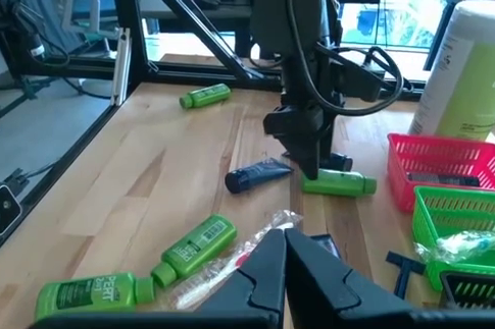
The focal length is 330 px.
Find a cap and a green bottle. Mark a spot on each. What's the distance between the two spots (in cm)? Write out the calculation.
Cap: at (144, 286), depth ≈ 30.2 cm
Green bottle: at (201, 244), depth ≈ 33.8 cm
Offset across the image ≈ 5.7 cm
Depth offset = 33.8 − 30.2 = 3.6 cm
Total distance = √(offset across the image² + depth offset²) = √(5.7² + 3.6²) = 6.7 cm
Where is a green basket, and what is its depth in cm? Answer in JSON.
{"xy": [452, 210], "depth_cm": 38.5}
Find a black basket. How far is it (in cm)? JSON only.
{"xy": [473, 290], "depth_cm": 29.5}
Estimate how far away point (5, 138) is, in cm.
189.2
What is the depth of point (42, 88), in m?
2.418
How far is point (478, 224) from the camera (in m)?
0.393
